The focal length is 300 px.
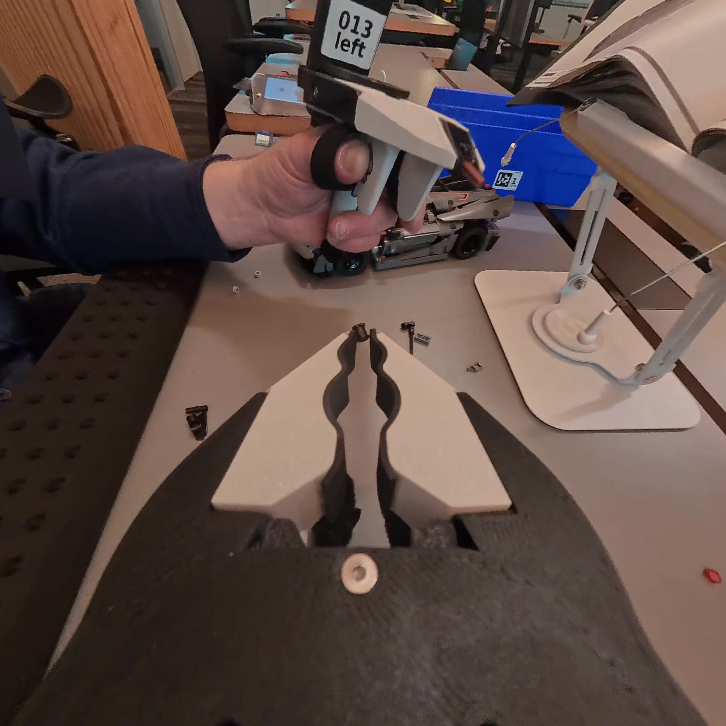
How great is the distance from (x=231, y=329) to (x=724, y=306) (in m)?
0.607

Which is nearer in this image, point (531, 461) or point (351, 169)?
point (531, 461)

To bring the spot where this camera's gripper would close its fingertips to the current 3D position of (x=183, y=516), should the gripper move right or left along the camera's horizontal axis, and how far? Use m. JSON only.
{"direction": "left", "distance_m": 0.037}

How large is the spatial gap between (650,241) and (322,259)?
20.65 inches

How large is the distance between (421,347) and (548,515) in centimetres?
25.8

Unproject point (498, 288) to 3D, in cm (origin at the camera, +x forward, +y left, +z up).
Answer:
(37.8, -16.9, 9.2)

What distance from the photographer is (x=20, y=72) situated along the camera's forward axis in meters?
0.486

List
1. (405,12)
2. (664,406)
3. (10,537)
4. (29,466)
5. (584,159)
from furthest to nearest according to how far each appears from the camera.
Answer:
(405,12), (584,159), (664,406), (29,466), (10,537)

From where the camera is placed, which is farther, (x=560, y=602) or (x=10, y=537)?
(x=10, y=537)

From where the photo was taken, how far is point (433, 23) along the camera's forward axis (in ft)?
4.561

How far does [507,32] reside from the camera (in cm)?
127.5

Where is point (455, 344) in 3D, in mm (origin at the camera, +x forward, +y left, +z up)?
(321, -97, 19)

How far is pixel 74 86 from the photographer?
499 millimetres

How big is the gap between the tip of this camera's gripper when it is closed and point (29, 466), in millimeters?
239

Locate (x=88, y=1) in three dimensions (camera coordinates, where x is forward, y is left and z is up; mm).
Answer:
(449, 404, 533)

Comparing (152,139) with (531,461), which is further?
(152,139)

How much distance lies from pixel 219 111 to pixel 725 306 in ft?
4.745

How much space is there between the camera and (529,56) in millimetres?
3017

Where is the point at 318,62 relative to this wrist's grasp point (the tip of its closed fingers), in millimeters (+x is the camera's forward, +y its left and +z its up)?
(65, 32, 199)

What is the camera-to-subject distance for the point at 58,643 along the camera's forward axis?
16.6cm

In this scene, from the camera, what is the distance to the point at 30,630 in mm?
157

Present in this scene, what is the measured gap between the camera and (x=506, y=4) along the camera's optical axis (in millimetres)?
1227

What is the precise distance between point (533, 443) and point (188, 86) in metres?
4.883

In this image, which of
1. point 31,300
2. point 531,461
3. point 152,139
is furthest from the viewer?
point 152,139

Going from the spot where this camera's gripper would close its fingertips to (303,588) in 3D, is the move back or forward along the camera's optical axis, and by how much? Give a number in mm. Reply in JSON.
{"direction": "back", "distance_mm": 105}

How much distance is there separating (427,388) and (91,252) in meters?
0.390

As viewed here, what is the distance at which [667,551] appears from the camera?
21.3cm
